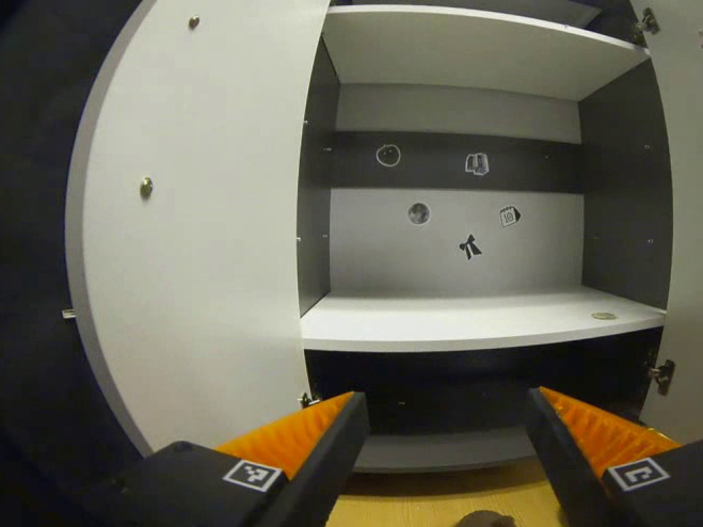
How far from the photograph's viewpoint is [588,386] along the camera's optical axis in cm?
46.2

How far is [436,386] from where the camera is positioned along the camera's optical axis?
56.5cm

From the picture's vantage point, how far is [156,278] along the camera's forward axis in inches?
5.67

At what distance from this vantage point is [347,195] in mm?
614

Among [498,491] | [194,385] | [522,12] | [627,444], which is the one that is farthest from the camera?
[522,12]

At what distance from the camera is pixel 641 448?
0.065 m

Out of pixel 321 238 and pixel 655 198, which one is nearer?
pixel 655 198

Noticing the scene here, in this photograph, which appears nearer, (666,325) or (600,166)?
(666,325)

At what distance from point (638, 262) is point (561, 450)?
46.7cm

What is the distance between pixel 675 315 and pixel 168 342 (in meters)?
0.505

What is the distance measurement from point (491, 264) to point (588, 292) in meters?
0.191

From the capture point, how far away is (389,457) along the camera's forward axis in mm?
377

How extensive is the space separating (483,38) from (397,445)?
0.670m

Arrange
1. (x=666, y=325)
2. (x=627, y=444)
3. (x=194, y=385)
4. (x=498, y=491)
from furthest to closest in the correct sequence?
1. (x=498, y=491)
2. (x=666, y=325)
3. (x=194, y=385)
4. (x=627, y=444)

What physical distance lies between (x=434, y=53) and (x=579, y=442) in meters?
0.579

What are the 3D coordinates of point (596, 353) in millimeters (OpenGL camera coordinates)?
(415, -196, -467)

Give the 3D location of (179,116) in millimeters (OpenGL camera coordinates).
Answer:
(-95, 79, -145)

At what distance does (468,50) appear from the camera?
0.412 metres

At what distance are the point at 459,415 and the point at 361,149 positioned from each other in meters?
0.544

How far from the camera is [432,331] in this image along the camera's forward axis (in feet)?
1.217

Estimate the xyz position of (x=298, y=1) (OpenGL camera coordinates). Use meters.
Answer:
(-0.079, 0.283, -0.241)

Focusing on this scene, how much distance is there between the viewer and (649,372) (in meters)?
0.312

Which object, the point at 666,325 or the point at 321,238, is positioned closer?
the point at 666,325
